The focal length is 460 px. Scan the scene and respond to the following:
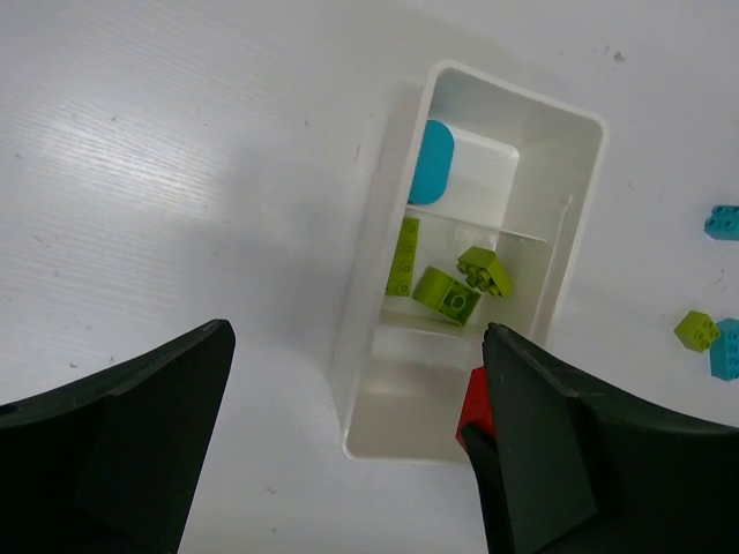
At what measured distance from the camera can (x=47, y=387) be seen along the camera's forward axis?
33.0cm

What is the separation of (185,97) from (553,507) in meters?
0.34

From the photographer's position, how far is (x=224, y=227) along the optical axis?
34.4 cm

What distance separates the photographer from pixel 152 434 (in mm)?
99

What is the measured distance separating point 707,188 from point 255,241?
462mm

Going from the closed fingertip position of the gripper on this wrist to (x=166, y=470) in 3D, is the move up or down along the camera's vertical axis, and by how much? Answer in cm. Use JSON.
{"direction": "down", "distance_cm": 2.7}

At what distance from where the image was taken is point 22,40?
288mm

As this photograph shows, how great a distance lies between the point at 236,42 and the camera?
322 millimetres

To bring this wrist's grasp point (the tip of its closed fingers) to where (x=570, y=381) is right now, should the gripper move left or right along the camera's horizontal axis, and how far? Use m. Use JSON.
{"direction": "right", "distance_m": 0.047}

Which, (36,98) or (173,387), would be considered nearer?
(173,387)

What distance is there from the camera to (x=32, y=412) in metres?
0.07

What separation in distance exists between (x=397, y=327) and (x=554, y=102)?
0.662ft

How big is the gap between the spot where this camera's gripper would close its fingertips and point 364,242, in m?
0.21

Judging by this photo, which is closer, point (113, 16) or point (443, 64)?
point (443, 64)

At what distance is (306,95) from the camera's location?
1.123 feet

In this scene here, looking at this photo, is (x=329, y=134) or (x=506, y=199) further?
(x=506, y=199)

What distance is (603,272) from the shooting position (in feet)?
1.48

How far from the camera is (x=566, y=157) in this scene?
343 millimetres

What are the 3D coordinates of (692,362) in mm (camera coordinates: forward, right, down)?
(511, 368, 93)

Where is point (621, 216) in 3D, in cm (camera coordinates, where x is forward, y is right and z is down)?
(44.5, 25.0, -6.4)

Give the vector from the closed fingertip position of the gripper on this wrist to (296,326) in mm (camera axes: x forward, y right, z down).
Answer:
(224, -54, 20)

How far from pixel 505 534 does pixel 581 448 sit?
0.20m

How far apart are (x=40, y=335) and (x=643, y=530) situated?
0.38 metres

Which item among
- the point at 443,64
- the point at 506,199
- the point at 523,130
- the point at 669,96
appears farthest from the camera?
the point at 669,96

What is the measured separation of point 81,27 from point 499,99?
0.28 metres

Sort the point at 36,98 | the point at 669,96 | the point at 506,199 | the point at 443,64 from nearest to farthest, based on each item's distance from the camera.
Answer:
the point at 443,64 < the point at 36,98 < the point at 506,199 < the point at 669,96

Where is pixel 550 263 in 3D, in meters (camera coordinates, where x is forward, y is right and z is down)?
(0.342, 0.137, -0.013)
